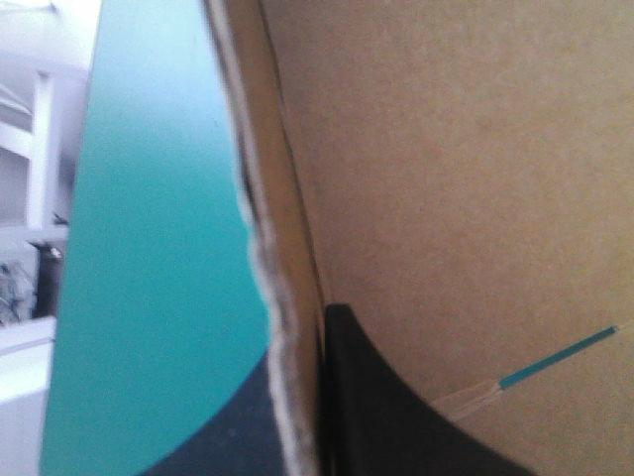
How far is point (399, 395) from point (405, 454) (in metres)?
0.018

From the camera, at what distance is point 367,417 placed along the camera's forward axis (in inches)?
2.81

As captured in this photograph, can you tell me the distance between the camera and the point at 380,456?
2.39 inches

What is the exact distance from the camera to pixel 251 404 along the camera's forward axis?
7.7 cm

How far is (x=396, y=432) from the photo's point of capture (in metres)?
0.067

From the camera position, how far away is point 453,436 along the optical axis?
6.6 centimetres

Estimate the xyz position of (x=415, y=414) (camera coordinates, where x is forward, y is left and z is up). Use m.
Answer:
(0.073, -0.015, -0.030)

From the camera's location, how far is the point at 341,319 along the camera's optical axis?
107mm

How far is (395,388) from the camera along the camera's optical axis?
0.081 metres

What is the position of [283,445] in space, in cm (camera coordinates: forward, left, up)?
(6.5, 0.4, -3.1)

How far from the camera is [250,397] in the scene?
0.259 ft

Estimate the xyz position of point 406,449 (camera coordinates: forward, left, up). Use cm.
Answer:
(6.3, -1.2, -3.0)

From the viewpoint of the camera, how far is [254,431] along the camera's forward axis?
68mm
